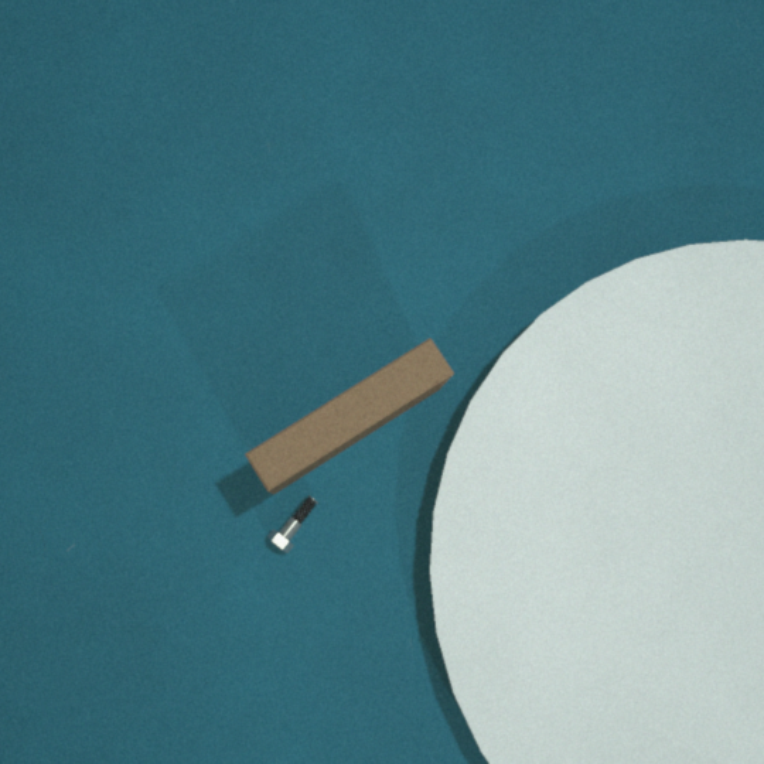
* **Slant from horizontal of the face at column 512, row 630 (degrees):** 12°
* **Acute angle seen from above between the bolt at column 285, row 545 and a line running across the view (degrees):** 52°
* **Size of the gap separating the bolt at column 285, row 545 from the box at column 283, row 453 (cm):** 0.8 centimeters
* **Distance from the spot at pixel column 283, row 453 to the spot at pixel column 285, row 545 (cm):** 4.9 centimeters
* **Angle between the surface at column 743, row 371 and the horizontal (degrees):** 17°
